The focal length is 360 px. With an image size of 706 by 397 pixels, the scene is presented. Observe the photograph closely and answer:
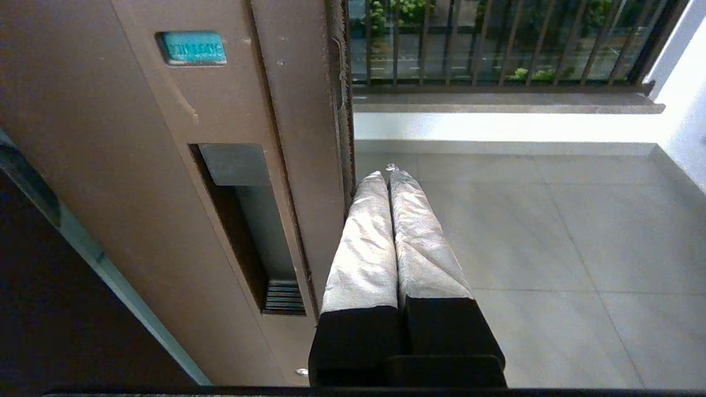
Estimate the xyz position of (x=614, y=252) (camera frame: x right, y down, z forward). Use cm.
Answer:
(98.1, 18.8, 133.4)

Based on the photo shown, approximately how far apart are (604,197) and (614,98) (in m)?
0.544

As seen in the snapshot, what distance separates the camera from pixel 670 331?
44.20 inches

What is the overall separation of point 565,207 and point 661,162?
57.6cm

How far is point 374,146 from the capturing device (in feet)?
5.964

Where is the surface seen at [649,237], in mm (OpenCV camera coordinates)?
(1141, 138, 1366)

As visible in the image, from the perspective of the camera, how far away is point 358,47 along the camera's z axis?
1.710 m

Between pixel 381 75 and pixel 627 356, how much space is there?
1.519 metres

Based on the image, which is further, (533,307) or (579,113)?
(579,113)

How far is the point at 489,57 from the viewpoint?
5.664 feet

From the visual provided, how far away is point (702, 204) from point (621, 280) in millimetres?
594

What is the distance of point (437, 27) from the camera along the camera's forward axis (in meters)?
1.658

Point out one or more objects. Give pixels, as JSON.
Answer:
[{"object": "small teal label", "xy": [192, 48]}]

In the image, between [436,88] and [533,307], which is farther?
[436,88]

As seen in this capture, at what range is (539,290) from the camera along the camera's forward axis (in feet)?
4.098

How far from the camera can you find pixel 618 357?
108.2 cm

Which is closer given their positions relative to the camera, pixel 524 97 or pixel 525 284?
pixel 525 284

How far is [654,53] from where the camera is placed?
1.600 m
